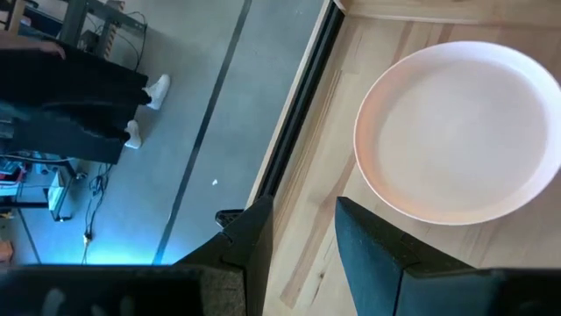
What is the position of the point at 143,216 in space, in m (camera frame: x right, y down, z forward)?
(-1.064, 0.428, 2.164)

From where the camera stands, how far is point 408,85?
0.328 metres

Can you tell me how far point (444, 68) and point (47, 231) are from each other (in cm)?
425.2

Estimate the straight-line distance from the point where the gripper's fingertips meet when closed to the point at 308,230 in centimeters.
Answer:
28.1

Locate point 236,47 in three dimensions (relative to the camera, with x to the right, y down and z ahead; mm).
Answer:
(-289, -708, 1781)

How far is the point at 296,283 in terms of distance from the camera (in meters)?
0.380

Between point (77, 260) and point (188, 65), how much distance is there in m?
2.204

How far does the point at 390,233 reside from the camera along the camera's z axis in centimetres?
7.5

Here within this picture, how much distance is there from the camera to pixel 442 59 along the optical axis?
0.995ft

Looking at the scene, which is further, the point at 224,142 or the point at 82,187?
the point at 82,187

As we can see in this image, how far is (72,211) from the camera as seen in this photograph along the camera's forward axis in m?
2.942

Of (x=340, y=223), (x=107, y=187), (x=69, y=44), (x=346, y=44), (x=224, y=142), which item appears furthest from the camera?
(x=107, y=187)

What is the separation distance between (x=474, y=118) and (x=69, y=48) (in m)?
2.526

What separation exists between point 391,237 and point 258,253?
34mm

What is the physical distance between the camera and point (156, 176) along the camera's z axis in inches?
83.46

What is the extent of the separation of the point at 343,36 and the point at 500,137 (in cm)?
22.7

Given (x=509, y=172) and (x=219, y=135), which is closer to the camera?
(x=509, y=172)

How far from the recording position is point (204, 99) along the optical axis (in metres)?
1.902

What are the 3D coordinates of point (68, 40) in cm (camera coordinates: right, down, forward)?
(-165.8, -92.8, 218.0)

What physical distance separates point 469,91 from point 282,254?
0.987ft

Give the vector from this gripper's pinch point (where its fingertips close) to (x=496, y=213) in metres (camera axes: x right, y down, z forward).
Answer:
(0.182, 0.029, 0.142)

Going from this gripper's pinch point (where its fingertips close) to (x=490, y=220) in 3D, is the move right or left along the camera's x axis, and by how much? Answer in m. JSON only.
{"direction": "right", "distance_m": 0.176}

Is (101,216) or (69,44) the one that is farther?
(101,216)

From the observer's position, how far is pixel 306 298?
36.9 cm

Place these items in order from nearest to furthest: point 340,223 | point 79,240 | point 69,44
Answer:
point 340,223 → point 69,44 → point 79,240

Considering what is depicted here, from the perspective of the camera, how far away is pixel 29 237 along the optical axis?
11.849 ft

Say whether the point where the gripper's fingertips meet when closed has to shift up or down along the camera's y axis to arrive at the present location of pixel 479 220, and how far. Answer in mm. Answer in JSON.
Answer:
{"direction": "down", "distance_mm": 36}
